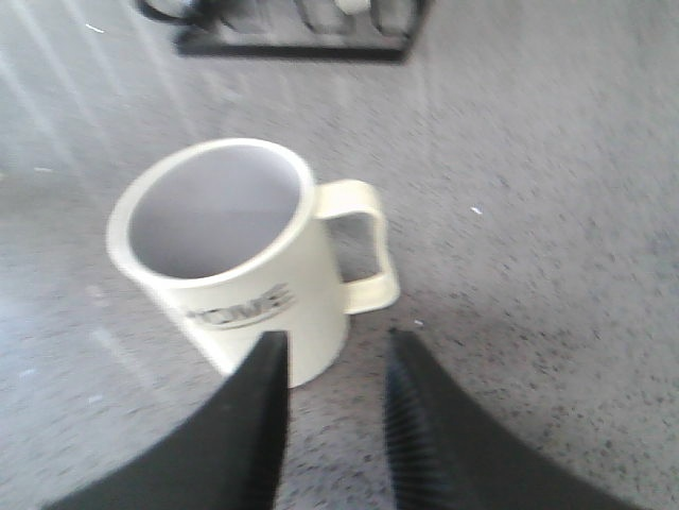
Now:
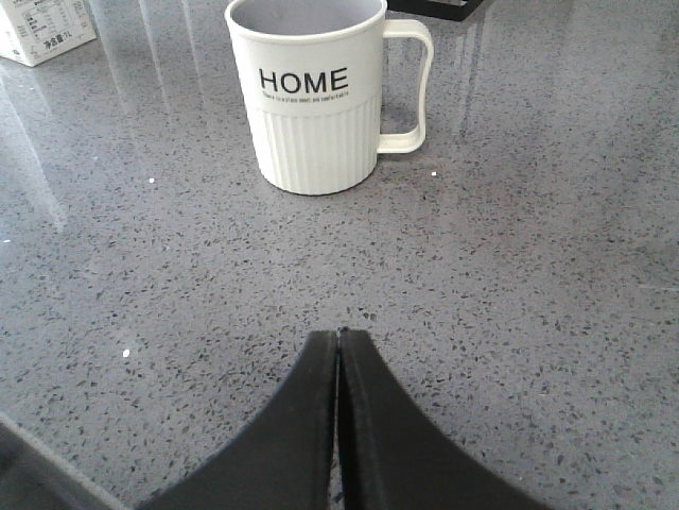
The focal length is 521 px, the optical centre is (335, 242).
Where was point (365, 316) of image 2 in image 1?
out of view
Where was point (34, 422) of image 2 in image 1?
out of view
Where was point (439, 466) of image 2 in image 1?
on the gripper
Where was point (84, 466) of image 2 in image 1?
out of view
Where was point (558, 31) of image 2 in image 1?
[517, 56]
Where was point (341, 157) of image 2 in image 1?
[304, 354]
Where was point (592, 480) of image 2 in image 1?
out of view
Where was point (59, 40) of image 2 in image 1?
out of view
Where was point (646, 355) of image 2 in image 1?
out of view
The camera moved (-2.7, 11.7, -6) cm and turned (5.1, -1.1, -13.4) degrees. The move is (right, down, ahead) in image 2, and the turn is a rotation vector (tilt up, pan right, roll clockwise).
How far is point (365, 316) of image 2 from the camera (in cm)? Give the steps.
Same point in image 1: out of view, so can't triangulate
Estimated depth ≈ 24.6 cm
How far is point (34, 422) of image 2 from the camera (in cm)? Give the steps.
Same point in image 1: out of view, so can't triangulate
Estimated depth ≈ 21.7 cm
